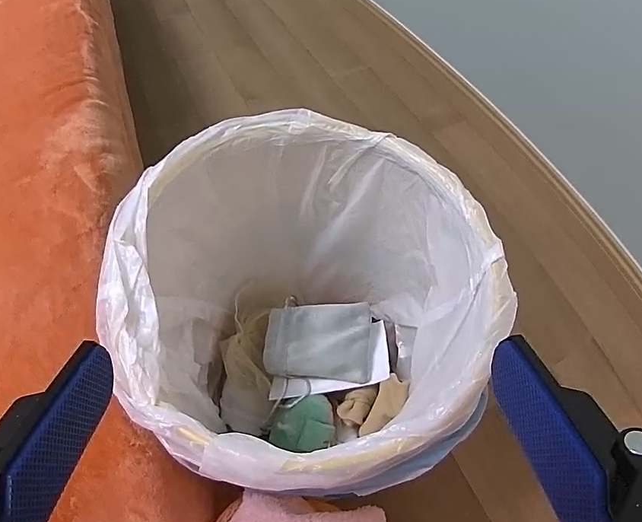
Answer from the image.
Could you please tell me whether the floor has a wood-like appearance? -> Yes, the floor has a wood-like appearance.
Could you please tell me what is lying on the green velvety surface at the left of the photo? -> The velvety surface at the left is actually orange rather than green, and nothing appears to be lying on it apart from part of the gripper in front of it.
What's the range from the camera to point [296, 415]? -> Approx. 40.0 cm
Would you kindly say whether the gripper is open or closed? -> The gripper is open, with its two fingers spread well apart.
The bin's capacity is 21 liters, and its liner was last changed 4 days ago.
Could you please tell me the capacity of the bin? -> The bin's capacity is 21 liters.
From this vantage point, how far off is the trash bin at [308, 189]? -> Approx. 39.0 cm
